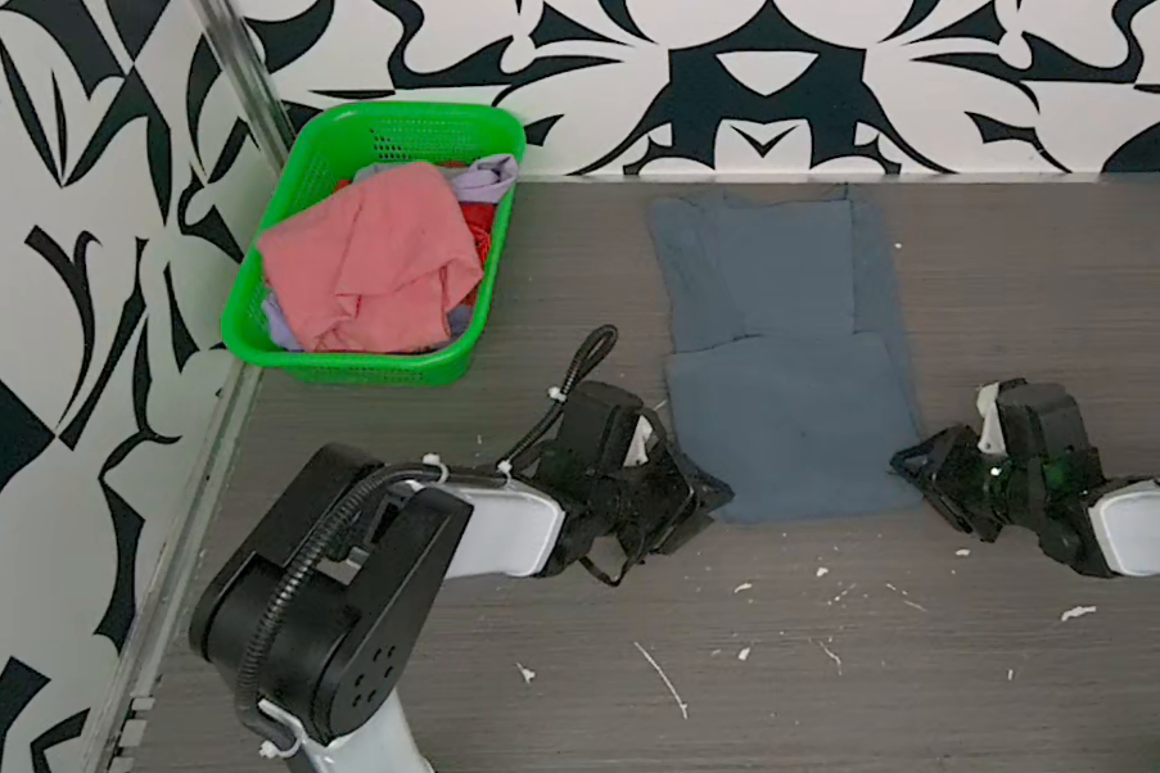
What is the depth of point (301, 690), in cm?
46.2
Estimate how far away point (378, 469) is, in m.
0.548
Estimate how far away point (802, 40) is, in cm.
112.9
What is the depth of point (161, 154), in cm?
98.8
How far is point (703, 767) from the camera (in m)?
0.805
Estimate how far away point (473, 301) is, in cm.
99.9
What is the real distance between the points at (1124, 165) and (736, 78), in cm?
52.9
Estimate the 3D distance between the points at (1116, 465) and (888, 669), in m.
0.272
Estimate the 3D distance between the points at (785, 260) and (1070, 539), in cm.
51.5
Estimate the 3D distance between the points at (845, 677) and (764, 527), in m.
0.155
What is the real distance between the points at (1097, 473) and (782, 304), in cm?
41.3
